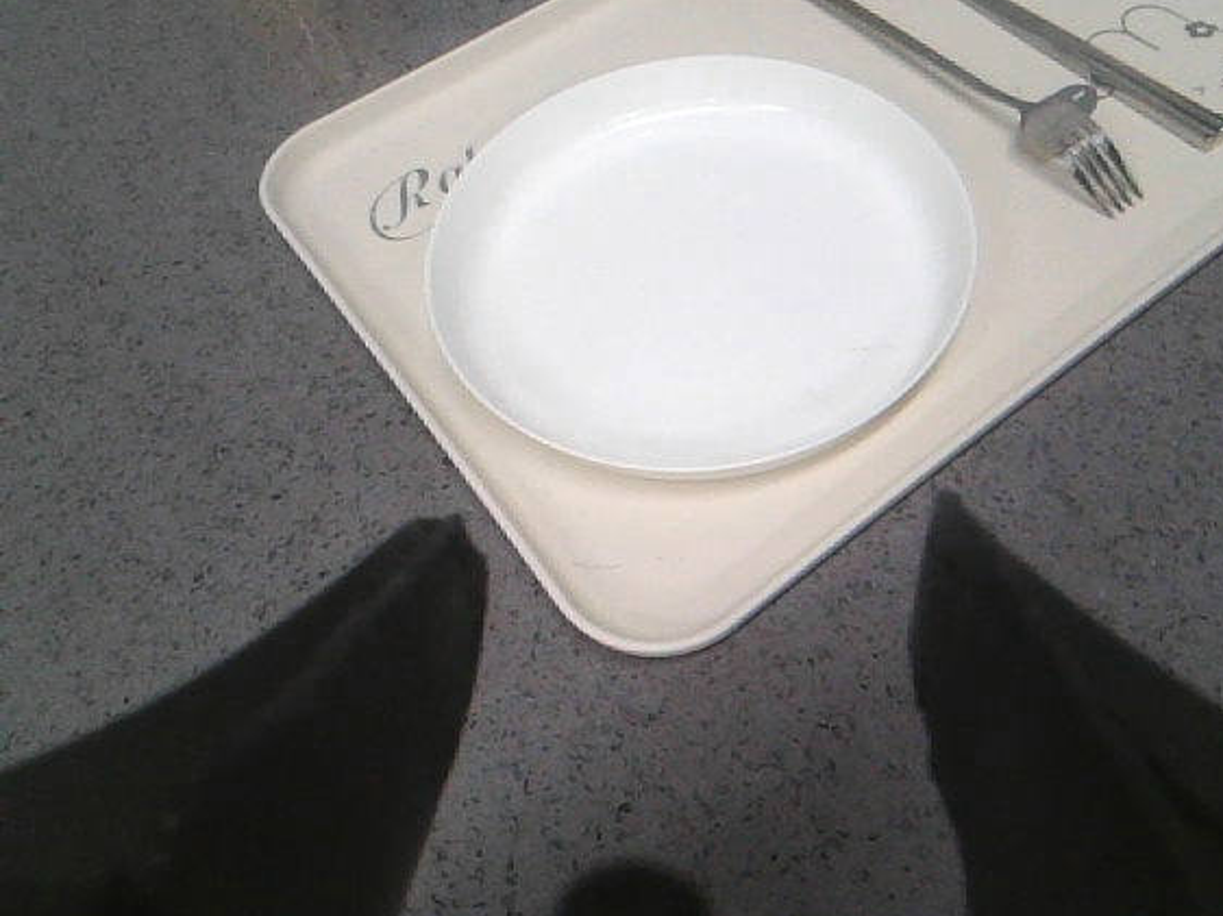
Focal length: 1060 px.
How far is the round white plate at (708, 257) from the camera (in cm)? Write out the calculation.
Actual span ~ 18.4 cm
Opposite edges: (427, 266), (973, 266)
Span in pixels = 973 - 427 = 546 px
Distance from the camera = focal length * actual span / span in pixels = 1060 * 18.4 / 546 = 35.7 cm
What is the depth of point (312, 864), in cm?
8.1
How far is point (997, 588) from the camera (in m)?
0.100
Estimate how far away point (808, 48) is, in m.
0.447
